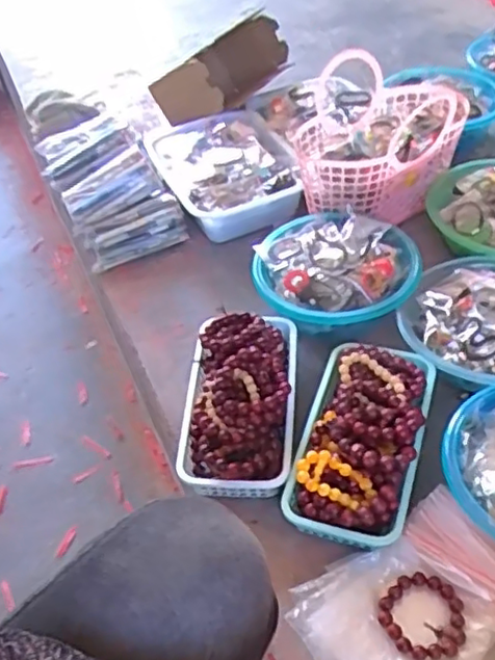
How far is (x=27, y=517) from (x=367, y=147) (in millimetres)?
757

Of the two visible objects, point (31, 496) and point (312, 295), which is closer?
point (312, 295)

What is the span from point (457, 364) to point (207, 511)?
0.458 m

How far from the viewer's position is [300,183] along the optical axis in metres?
1.079

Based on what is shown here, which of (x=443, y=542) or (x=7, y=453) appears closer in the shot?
(x=443, y=542)

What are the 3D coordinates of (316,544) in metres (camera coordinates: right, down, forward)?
(0.076, 0.234, 0.708)

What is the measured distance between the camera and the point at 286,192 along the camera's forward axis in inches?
42.47

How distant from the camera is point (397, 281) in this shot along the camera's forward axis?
2.955 feet

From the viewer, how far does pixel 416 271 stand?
892mm

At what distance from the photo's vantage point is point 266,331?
831mm

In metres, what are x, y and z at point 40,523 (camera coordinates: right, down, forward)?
(-0.318, 0.296, 0.995)

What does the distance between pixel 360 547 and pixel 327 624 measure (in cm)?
9.6

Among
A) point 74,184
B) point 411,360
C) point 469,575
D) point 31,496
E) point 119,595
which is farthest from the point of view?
point 74,184

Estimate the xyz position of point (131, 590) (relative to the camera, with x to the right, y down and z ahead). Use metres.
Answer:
(-0.074, 0.167, 0.410)

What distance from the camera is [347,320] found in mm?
890

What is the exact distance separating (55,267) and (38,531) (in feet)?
2.102

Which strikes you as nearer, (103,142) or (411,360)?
(411,360)

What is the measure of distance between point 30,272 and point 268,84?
0.623 metres

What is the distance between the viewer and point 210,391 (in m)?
0.774

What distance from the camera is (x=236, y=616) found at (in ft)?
1.371

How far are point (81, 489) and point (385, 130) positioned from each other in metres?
0.729

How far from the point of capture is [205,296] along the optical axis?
1.045m

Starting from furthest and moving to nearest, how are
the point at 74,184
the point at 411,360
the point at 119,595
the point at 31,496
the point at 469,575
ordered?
the point at 74,184 → the point at 31,496 → the point at 411,360 → the point at 469,575 → the point at 119,595
